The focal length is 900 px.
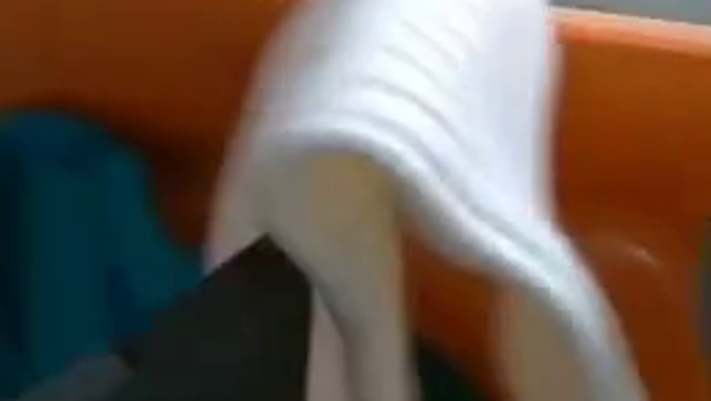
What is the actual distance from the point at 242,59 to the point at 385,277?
7.1 centimetres

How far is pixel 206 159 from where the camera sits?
199 mm

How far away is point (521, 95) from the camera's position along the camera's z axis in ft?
0.41

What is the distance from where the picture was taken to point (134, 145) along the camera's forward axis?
0.20 meters

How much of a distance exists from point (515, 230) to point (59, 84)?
0.351 feet

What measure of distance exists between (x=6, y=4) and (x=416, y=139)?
0.09m

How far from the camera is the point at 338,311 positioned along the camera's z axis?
111mm

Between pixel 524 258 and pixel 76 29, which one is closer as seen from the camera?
pixel 524 258

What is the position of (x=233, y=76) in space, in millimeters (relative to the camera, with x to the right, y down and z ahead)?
(-23, -24, 171)

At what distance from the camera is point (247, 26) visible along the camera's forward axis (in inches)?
6.18

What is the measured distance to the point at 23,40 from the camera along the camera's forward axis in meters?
0.17

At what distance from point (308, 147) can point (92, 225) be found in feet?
0.32

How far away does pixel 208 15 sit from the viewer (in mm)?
155

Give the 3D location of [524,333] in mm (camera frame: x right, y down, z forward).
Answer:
(22, 17, 115)

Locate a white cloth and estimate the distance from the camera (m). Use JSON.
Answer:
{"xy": [402, 197], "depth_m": 0.105}

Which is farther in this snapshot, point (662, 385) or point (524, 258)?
point (662, 385)

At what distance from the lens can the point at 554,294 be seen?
110mm
